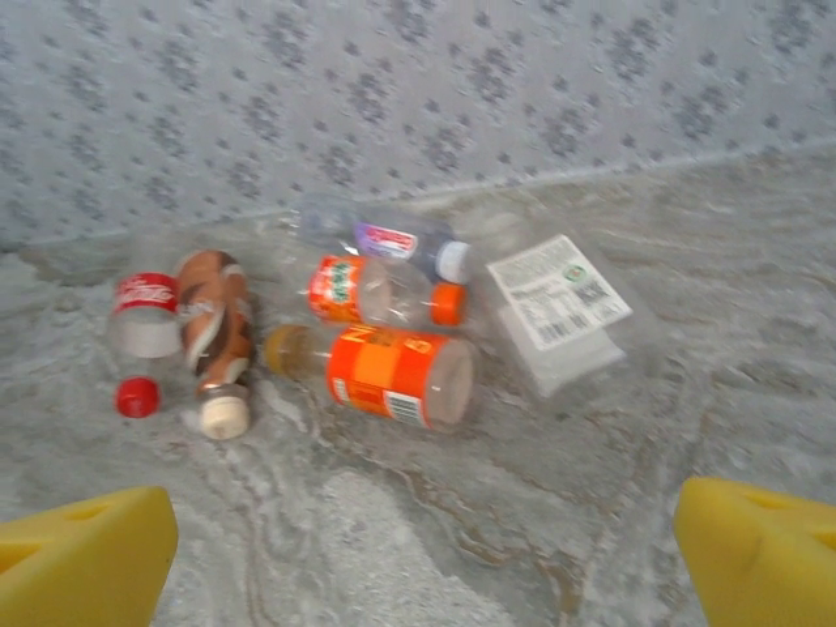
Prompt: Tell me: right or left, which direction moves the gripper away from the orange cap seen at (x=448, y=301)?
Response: left

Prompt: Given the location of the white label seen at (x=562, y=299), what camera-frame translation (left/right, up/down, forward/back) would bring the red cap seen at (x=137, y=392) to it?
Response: right: 29.8 centimetres; up: 6.7 centimetres; back: 5.6 centimetres

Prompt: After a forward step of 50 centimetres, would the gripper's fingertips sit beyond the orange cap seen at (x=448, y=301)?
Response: yes

